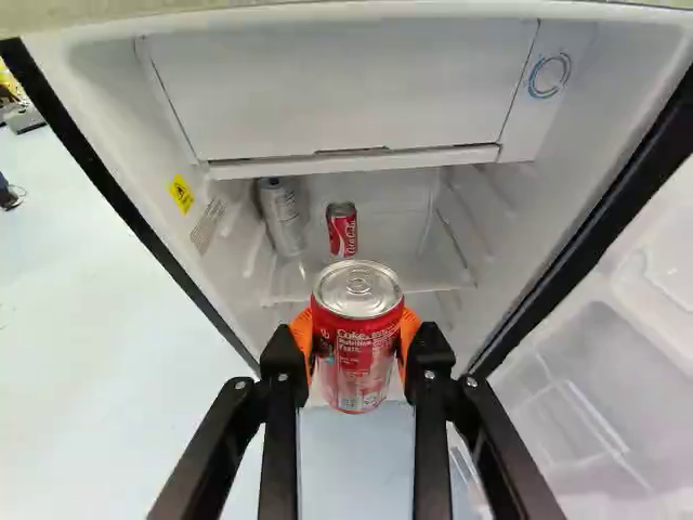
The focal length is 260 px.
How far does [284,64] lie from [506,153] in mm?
253

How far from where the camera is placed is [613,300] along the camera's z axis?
0.20 metres

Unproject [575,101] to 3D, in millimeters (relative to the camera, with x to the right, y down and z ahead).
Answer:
(211, -164, 243)

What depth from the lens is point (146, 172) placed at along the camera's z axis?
8.67 inches

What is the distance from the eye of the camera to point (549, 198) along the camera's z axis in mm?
289

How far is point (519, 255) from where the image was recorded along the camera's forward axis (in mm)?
351

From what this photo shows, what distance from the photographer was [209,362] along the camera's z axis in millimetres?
795

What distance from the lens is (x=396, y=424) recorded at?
2.234ft

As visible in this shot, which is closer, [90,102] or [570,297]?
[90,102]

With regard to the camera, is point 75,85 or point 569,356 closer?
point 75,85

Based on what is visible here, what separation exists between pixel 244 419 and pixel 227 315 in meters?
0.28

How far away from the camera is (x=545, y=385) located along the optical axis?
0.28 m

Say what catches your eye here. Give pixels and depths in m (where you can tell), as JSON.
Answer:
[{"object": "red Coke can", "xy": [357, 341]}, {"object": "shelf", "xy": [417, 286]}, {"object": "silver container", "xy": [284, 217], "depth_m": 0.470}]

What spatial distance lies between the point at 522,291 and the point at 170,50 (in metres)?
0.46

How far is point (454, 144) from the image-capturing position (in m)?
0.29

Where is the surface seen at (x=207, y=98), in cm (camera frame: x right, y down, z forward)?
(-13.5, -15.5, 22.9)

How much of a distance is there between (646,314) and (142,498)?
0.95 meters

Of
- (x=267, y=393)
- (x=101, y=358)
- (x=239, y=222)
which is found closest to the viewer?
(x=267, y=393)
